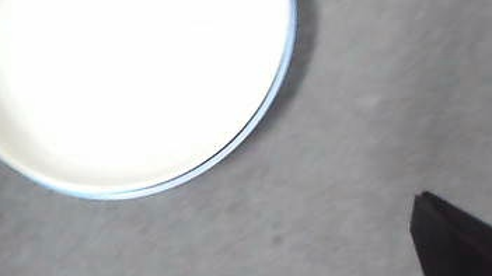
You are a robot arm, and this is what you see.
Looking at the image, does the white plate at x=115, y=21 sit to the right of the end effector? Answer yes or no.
no
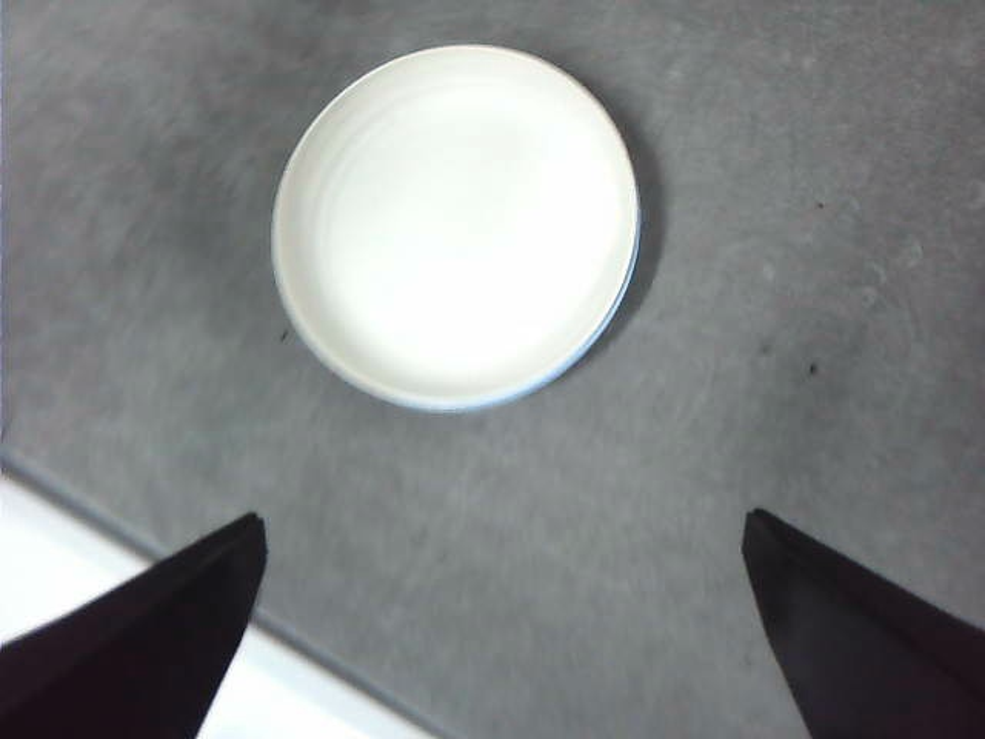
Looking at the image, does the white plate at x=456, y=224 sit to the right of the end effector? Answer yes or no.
no
